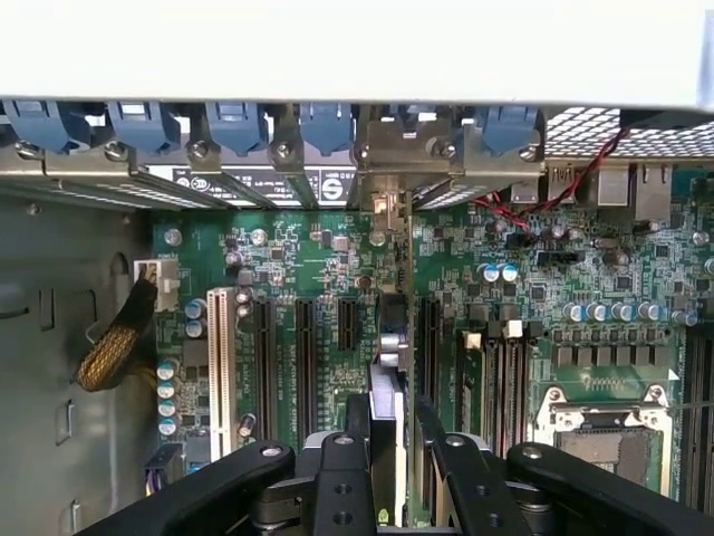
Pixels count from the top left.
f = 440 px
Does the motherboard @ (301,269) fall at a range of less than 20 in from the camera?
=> Yep.
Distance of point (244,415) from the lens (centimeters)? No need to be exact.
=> The distance from the camera to point (244,415) is 22 cm.
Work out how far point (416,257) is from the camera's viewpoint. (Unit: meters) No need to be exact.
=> Seen from the camera, point (416,257) lies at a depth of 0.22 m.
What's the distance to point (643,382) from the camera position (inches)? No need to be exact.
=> The distance between the lens and point (643,382) is 9 in.
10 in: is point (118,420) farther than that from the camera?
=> Nope.
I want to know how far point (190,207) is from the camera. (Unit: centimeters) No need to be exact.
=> The z-distance from the camera to point (190,207) is 20 cm.
